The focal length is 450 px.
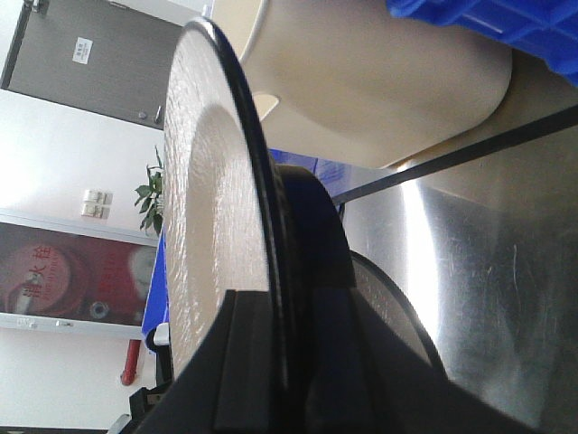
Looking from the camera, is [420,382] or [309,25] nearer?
[420,382]

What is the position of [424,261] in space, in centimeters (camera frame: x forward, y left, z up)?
(41.1, -12.4, -5.5)

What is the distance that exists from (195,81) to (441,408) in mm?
164

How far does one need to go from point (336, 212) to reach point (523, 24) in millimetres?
187

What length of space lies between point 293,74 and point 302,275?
0.816ft

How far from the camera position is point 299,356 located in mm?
92

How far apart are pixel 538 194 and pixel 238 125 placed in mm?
286

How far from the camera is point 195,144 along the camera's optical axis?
231 millimetres

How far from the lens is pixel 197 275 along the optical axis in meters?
0.251

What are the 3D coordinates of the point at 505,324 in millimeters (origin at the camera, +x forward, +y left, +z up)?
(313, -150, -85)

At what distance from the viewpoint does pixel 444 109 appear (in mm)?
375

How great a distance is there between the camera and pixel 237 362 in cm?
8.5

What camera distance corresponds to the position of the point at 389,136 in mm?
417

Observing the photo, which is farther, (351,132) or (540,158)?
(351,132)

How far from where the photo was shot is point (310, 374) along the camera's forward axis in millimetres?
86

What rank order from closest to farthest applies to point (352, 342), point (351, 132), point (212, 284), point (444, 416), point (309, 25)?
point (444, 416) < point (352, 342) < point (212, 284) < point (309, 25) < point (351, 132)

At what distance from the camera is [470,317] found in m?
0.342

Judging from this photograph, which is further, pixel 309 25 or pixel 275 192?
pixel 309 25

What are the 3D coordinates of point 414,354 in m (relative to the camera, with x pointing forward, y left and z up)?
(0.083, -0.023, -0.028)

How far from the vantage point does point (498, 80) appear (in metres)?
0.364

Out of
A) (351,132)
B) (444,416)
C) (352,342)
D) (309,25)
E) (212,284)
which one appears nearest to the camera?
(444,416)

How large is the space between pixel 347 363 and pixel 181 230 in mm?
190

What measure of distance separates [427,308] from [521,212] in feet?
0.373
